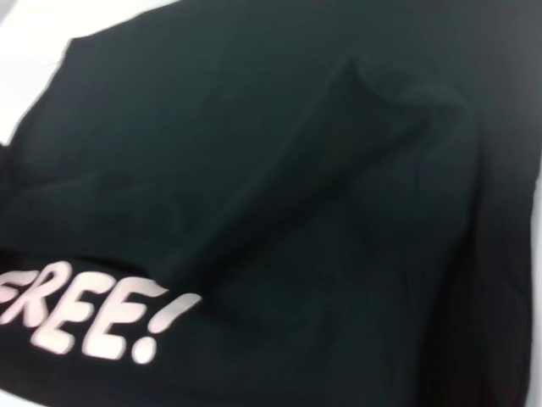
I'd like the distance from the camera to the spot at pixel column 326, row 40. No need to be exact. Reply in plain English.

The spot at pixel column 326, row 40 sits about 415 mm away.

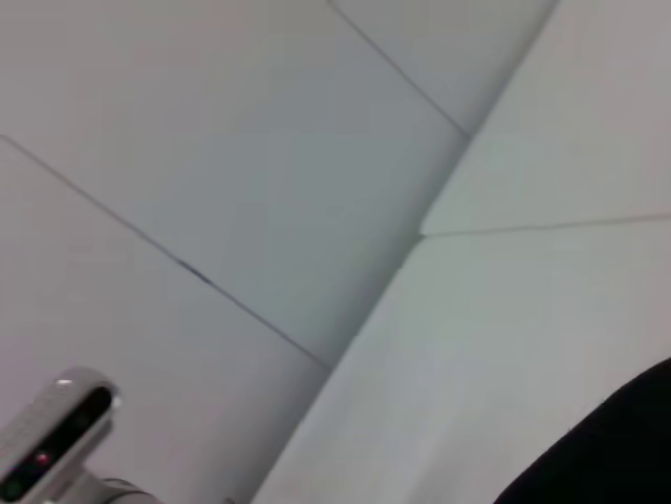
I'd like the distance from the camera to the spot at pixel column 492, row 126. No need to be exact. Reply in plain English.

The spot at pixel column 492, row 126 sits about 879 mm away.

